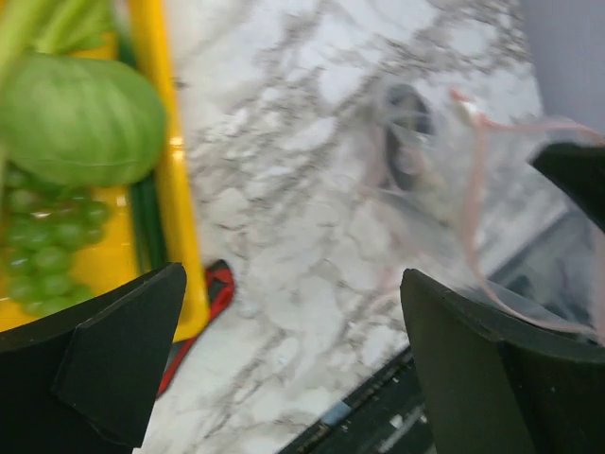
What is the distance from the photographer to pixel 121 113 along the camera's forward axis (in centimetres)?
22.8

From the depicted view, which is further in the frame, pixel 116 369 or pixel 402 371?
pixel 402 371

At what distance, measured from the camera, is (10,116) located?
210 mm

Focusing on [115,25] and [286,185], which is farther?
[286,185]

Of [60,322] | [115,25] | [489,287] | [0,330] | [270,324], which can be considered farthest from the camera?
[489,287]

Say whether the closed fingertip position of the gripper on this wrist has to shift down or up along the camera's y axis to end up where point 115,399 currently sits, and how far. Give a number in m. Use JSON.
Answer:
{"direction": "down", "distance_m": 0.026}

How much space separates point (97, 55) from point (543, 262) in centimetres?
69.1

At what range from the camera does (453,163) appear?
515 millimetres

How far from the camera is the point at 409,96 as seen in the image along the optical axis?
0.473 metres

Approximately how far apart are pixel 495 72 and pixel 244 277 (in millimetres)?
490

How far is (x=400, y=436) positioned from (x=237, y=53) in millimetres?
492

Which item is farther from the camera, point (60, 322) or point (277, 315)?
point (277, 315)

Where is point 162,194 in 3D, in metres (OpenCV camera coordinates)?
(-0.120, -0.031, 0.309)

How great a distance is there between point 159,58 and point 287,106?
0.490 ft

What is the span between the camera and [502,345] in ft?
0.245

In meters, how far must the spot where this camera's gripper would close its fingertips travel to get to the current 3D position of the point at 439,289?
0.059

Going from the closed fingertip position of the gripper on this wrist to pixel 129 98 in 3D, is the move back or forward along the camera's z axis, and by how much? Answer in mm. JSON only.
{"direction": "forward", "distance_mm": 86}

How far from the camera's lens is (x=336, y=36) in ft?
1.371

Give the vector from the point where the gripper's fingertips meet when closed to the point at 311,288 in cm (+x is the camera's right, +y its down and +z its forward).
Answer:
(1.3, 4.3, 25.9)

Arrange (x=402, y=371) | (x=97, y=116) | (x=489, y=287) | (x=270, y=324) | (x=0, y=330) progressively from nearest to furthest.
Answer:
(x=97, y=116), (x=0, y=330), (x=270, y=324), (x=402, y=371), (x=489, y=287)

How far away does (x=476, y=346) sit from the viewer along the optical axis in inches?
3.25

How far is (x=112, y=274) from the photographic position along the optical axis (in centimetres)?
31.0

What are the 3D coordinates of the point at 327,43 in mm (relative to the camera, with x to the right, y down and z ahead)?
(25, -211, 412)

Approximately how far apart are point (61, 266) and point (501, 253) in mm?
569

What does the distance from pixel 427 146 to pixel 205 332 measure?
0.359 metres

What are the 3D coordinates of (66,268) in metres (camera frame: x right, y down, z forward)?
(-0.169, 0.026, 0.259)

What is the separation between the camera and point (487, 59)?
1.793 feet
